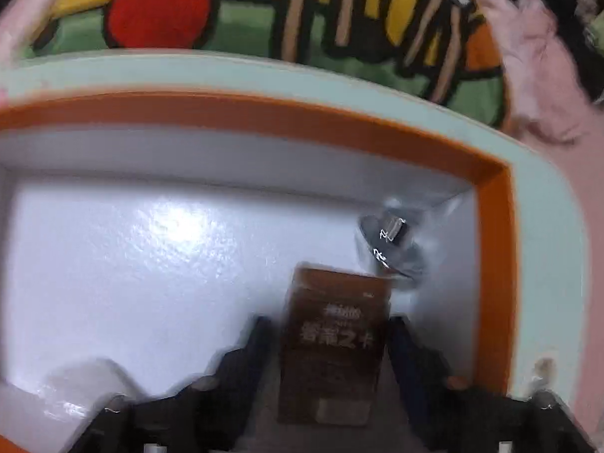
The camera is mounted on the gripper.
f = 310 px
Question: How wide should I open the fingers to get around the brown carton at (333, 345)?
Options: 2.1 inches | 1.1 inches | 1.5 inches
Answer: 1.5 inches

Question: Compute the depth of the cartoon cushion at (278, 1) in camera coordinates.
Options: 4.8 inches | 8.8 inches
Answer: 4.8 inches

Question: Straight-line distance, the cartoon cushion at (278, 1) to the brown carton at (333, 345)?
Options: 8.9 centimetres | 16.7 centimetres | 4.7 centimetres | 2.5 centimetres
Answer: 16.7 centimetres

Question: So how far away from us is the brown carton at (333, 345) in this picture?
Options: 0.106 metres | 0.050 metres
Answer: 0.106 metres

